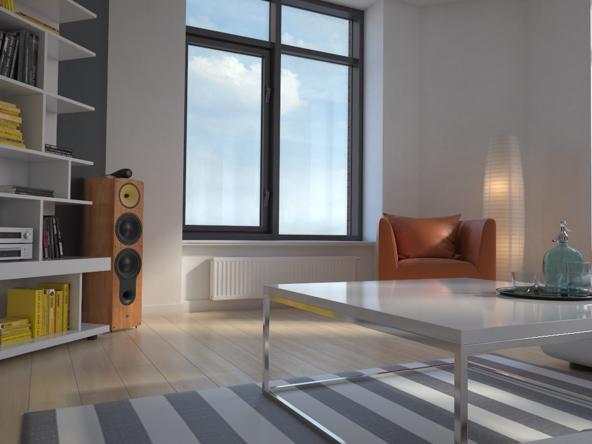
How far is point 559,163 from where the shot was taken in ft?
14.9

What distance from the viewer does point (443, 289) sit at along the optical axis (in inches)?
76.5

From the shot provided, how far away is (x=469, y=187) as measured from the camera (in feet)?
16.5

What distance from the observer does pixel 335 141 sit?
5.30 m

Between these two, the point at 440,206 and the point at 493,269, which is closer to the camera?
the point at 493,269

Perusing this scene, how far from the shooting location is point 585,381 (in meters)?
2.27

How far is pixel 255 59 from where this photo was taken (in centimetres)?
492

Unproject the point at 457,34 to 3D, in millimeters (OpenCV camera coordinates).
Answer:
(1606, -1866, 5114)

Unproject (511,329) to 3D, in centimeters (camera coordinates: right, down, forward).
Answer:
(49, 24, 117)

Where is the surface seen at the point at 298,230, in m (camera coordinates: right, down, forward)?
(0.03, 0.09, 5.09)

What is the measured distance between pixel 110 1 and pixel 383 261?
2870mm

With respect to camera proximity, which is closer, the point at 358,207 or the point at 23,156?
the point at 23,156

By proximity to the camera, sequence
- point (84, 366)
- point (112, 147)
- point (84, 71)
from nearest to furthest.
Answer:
point (84, 366) < point (84, 71) < point (112, 147)

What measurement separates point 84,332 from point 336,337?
151 cm

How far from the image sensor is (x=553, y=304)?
153 centimetres

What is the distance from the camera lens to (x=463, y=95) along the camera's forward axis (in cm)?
507

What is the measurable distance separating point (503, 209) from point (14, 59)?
3.78 m

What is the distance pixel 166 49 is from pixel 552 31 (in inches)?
135

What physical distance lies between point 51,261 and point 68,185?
0.54 meters

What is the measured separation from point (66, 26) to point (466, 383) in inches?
137

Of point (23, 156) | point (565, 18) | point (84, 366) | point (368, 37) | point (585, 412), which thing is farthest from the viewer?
point (368, 37)

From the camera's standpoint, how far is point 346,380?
2.21 m

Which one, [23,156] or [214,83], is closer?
[23,156]
